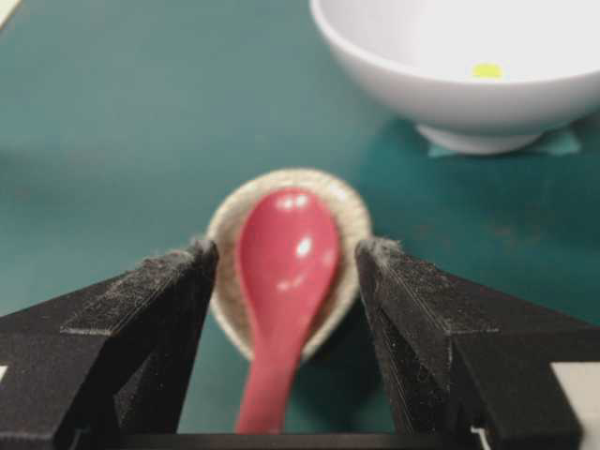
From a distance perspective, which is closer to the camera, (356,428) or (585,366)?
(585,366)

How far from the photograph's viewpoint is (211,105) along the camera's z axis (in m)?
0.342

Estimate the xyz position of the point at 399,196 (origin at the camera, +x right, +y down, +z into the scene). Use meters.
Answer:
(0.047, -0.017, 0.277)

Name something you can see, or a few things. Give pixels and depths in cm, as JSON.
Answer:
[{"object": "pink spoon", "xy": [280, 271], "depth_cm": 23.4}]

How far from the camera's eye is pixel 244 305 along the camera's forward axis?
0.758 feet

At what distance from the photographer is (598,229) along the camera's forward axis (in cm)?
25.0

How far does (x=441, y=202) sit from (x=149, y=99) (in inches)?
7.16

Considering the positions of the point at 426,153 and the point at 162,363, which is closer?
the point at 162,363

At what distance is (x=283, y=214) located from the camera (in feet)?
0.813

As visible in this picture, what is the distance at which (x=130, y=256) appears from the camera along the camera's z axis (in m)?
0.274

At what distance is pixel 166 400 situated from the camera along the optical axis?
0.426 ft

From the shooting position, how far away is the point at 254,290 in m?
0.228

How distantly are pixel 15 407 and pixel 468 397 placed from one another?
0.061 meters

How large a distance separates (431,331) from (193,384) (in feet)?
0.474

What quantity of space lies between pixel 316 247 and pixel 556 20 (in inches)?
7.34

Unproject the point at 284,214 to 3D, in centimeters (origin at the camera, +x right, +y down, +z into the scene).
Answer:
(-0.5, -0.8, 24.8)

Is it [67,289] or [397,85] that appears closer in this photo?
[397,85]

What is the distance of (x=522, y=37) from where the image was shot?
319mm
